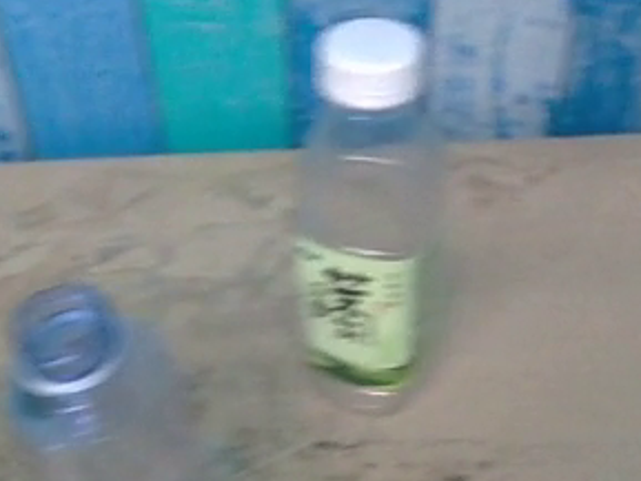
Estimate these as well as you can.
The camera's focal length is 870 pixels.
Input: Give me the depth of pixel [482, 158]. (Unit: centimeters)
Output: 61.1 cm.
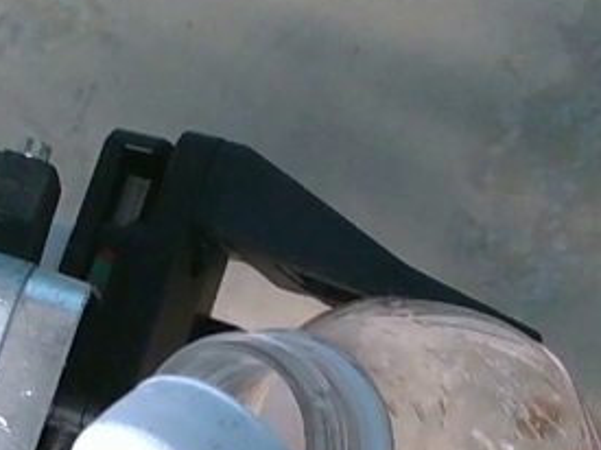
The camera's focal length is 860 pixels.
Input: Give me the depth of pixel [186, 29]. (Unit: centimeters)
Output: 44.8 cm.
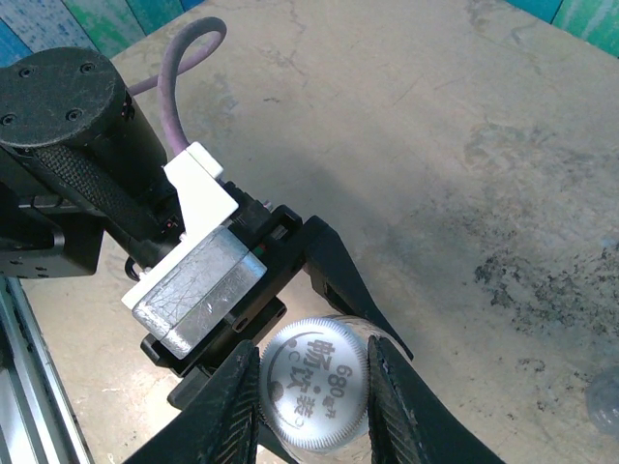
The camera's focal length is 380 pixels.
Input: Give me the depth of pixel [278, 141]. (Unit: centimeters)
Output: 46.4 cm.
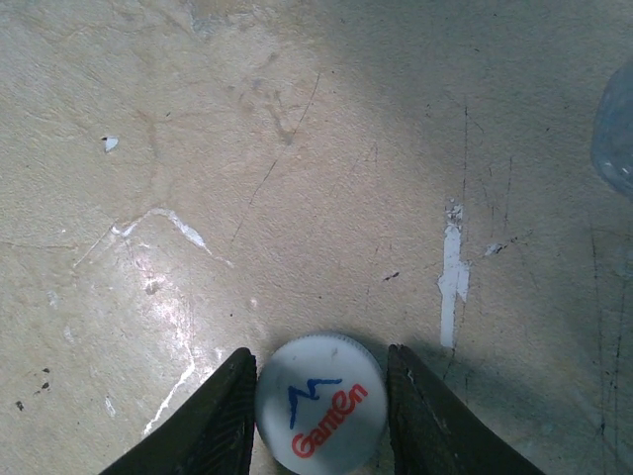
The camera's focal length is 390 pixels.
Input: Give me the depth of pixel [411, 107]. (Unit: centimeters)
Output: 11.3 cm.
